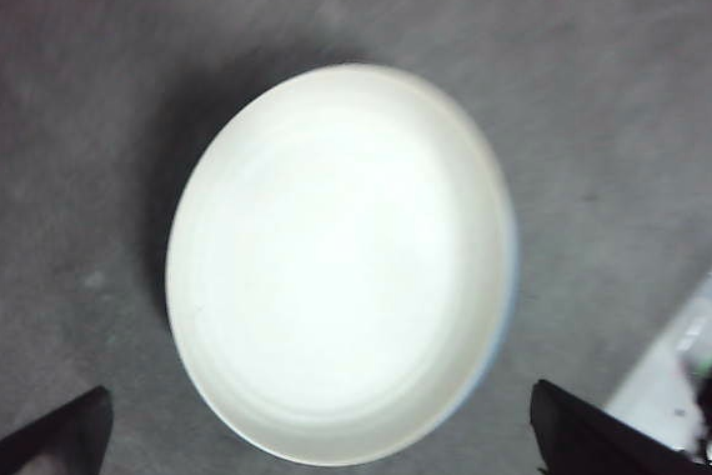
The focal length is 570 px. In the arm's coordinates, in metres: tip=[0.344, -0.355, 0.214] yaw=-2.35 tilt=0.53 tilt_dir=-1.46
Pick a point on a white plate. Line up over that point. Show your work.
White plate: pixel (341, 278)
Going straight down, the gripper lands at: (209, 338)
Offset right in the picture ≈ 0.076 m
Offset up in the picture ≈ 0.030 m
Picture right, in the arm's axes = (cos(yaw), sin(yaw)) = (cos(-2.35), sin(-2.35)) = (-0.703, -0.711)
Picture up, in the arm's axes = (-sin(yaw), cos(yaw)) = (0.711, -0.703)
Move = offset right · picture right + offset up · picture up = 0.076 · (-0.703, -0.711) + 0.030 · (0.711, -0.703) = (-0.032, -0.075) m
Target = tip + move = (0.344, -0.355) + (-0.032, -0.075) = (0.312, -0.430) m
Length of the move = √((-0.032)² + (-0.075)²) = 0.082 m
Lined up before moving (within 0.02 m)? 0.082 ≥ 0.02, so no
